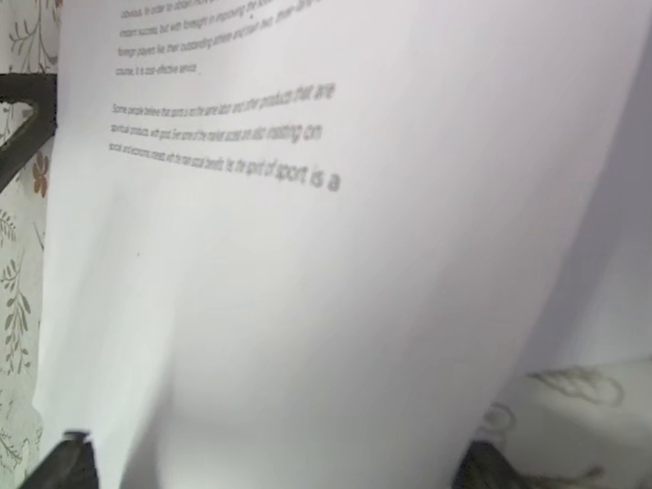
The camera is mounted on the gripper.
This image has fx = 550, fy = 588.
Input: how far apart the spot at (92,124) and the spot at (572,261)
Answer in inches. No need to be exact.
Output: ~6 inches
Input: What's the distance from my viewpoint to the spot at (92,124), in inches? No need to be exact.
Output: 7 inches from the camera.
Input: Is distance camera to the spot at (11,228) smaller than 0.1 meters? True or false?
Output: false
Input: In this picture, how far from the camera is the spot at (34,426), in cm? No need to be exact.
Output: 23 centimeters, roughly.
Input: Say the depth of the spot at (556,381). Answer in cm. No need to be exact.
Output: Roughly 10 centimeters from the viewpoint.
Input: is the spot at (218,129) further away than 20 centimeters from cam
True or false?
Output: false
